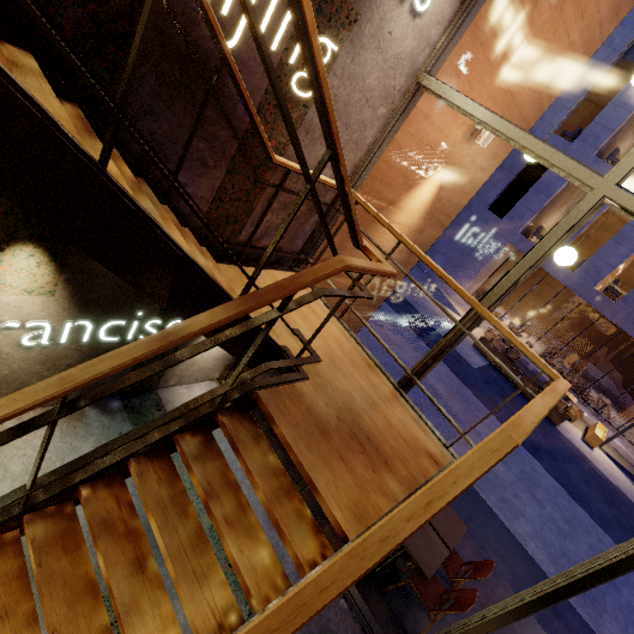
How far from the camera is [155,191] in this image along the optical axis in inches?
111

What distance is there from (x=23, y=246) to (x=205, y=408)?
5.91 ft

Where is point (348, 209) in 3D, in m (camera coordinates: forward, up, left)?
(2.35, 0.65, -0.18)

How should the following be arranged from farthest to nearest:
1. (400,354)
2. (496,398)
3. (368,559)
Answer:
(496,398), (400,354), (368,559)

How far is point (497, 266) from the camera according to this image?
68.9ft

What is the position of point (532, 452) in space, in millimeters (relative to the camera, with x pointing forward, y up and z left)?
(11445, -3964, -6276)

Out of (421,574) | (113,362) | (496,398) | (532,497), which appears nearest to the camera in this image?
(113,362)

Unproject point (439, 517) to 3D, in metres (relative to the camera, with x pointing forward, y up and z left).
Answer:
(5.15, -2.67, -1.62)

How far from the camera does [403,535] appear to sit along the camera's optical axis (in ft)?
4.56

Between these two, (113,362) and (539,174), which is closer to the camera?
(113,362)

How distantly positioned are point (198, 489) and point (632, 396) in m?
26.6

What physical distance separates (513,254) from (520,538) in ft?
54.4

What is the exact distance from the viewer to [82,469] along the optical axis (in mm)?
2233

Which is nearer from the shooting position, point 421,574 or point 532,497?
point 421,574

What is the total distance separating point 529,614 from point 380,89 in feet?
15.6

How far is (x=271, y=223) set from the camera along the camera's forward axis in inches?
160

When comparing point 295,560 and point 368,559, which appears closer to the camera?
point 368,559

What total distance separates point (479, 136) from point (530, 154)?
1.93 meters

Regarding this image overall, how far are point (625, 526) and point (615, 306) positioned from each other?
29.8 ft

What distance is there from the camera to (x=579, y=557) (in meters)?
8.61

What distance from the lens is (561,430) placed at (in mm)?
14342

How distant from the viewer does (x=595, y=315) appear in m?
22.7

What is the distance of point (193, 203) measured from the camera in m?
3.10
